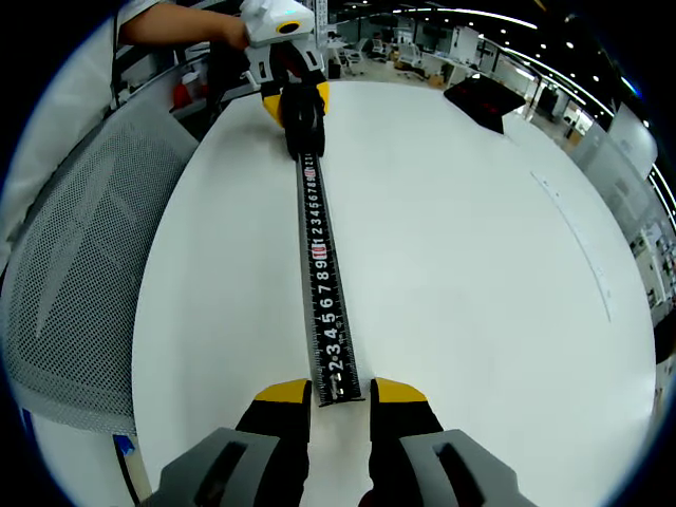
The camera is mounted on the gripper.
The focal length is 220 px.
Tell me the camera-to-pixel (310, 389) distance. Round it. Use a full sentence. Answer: From where the picture was taken, pixel (310, 389) is about 9 cm away.
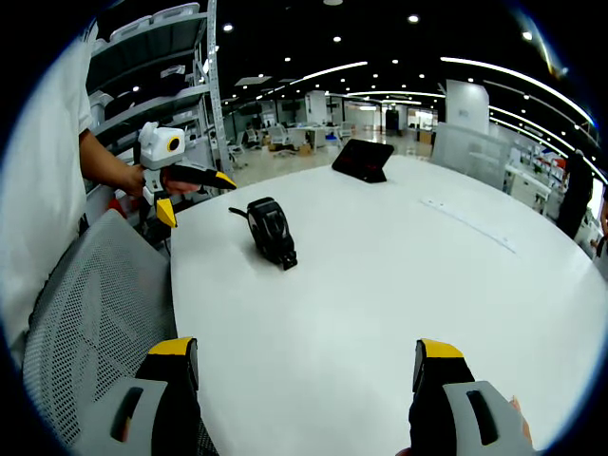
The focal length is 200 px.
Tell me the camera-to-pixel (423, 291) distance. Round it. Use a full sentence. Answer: From where the picture was taken, pixel (423, 291) is about 23 cm away.
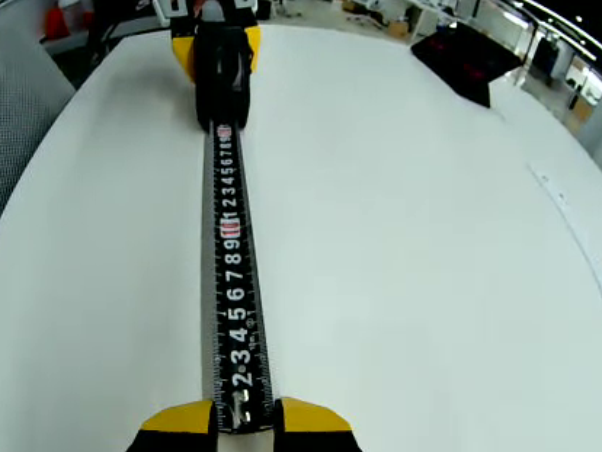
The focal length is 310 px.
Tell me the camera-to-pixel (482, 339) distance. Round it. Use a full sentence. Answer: From where the picture was taken, pixel (482, 339) is about 16 cm away.
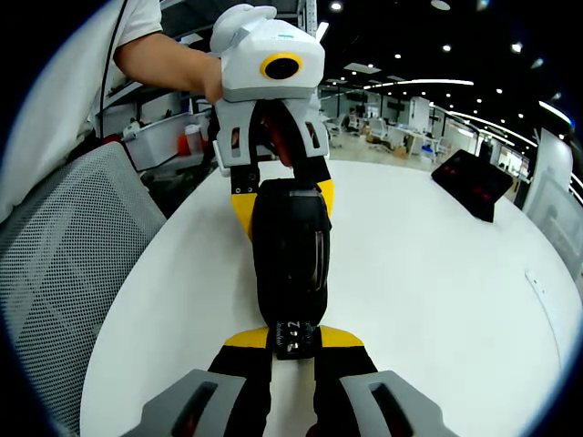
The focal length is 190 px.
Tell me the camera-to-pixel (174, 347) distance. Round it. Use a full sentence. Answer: From where the picture was taken, pixel (174, 347) is about 10 cm away.
